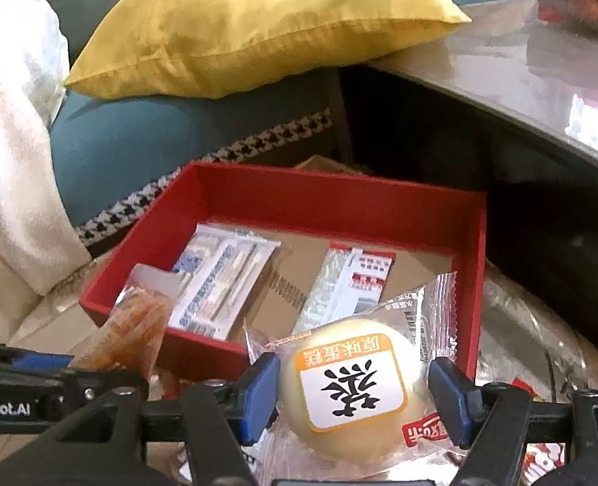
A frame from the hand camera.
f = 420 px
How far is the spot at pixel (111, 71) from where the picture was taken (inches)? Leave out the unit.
15.1
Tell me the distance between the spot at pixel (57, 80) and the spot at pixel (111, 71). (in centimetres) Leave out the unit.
22.3
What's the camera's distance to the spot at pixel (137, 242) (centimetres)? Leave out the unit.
34.7
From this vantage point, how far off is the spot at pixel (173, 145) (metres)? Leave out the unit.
0.410
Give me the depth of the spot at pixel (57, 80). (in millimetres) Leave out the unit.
516
